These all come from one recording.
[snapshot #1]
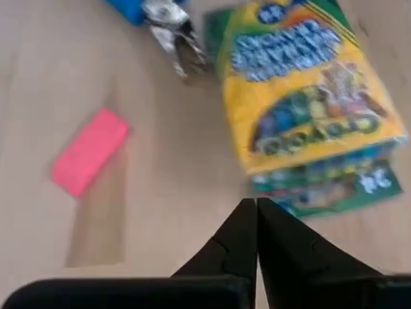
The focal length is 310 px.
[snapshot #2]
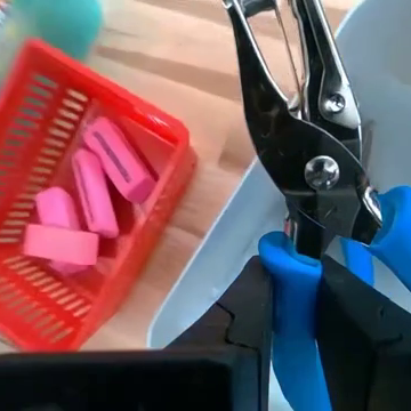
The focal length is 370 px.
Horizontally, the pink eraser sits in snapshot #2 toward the left.
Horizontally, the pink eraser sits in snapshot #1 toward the left.
